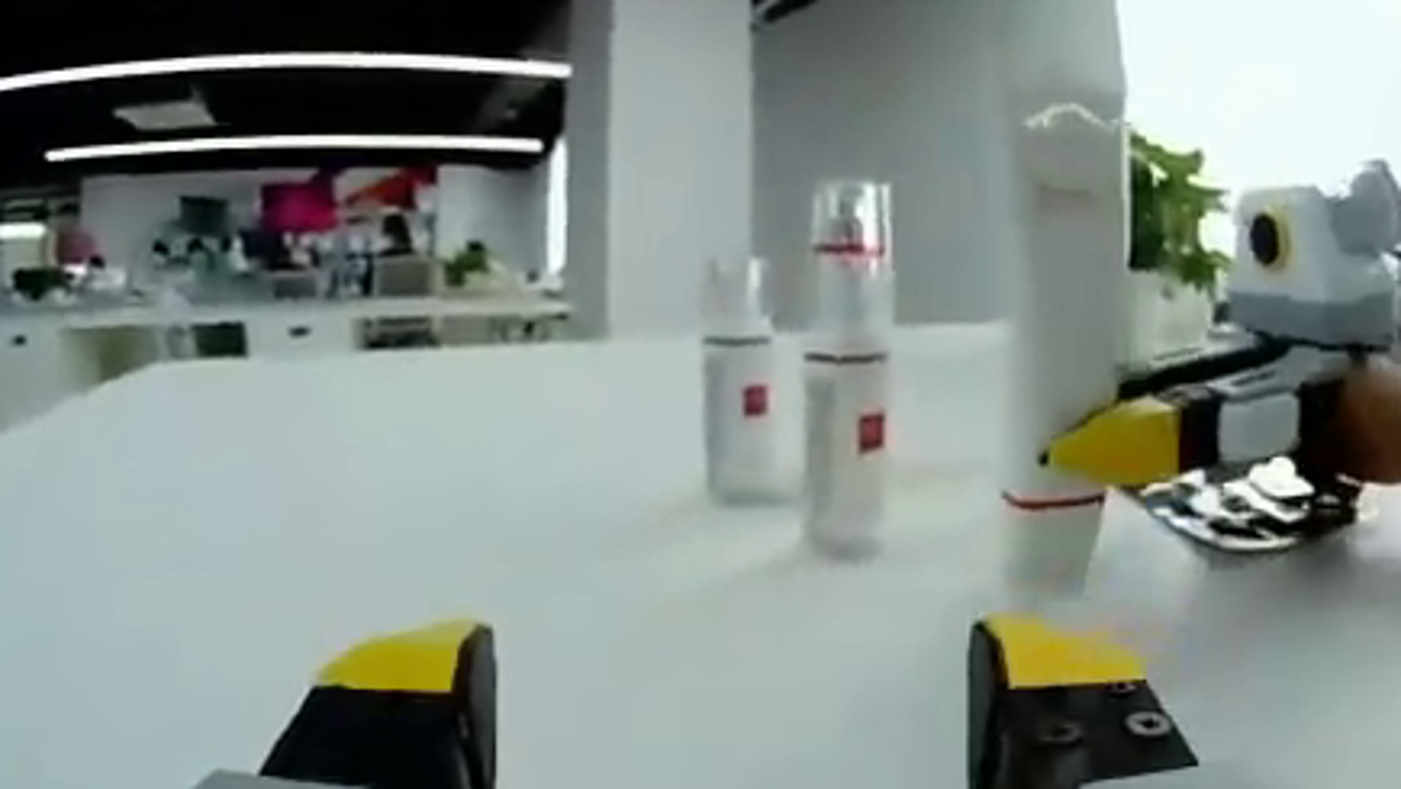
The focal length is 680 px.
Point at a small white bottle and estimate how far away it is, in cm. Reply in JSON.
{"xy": [851, 210], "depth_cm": 38.1}
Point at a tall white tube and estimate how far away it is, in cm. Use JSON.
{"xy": [1064, 149], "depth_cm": 19.9}
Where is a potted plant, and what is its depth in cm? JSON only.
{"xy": [1173, 275], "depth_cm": 82.5}
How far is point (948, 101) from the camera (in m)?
2.878
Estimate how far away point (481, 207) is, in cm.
484.6
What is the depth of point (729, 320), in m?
0.334
